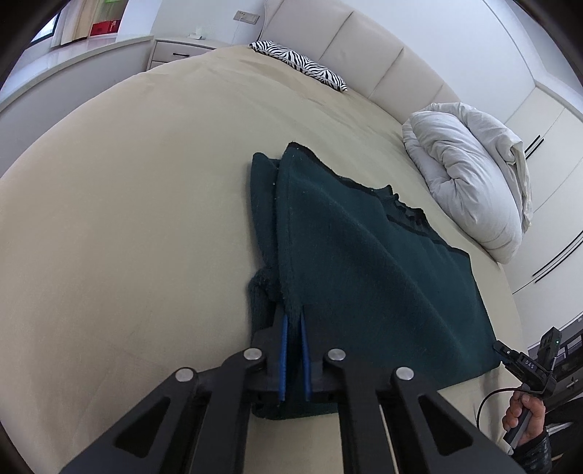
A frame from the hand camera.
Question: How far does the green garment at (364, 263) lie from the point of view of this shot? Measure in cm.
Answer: around 17.3 centimeters

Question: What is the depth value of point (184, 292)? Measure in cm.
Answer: around 11.6 centimeters

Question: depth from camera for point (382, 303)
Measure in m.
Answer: around 0.162 meters

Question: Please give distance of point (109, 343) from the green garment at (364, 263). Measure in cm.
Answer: around 18.2 centimeters

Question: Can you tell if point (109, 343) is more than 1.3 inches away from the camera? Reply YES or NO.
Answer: YES

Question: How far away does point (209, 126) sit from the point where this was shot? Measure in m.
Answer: around 0.221 meters

